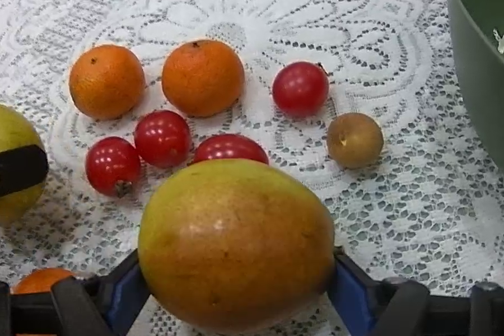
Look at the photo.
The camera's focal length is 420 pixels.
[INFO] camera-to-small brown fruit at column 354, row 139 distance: 18.4 cm.
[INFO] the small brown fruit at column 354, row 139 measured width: 2.7 cm.
